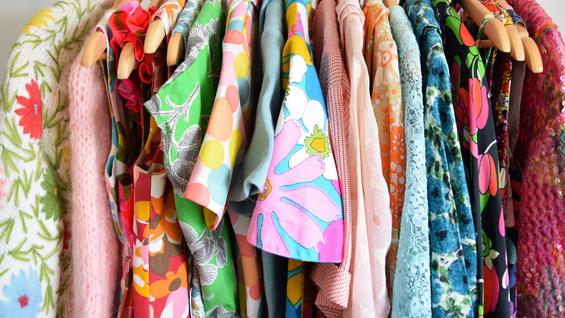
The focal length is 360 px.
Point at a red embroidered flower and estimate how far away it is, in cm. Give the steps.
Pixel: (31, 111)
Edge pixels: (31, 79), (32, 137)
Size in pixels = √((32 - 31)² + (137 - 79)²) = 58 px
True size ≈ 8.0 cm
Distance from the camera = focal length · true size / size in pixels = 360 · 8.0 / 58 = 49.7 cm
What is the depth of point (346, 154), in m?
0.511
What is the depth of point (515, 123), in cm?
60.9
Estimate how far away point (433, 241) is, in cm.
49.9
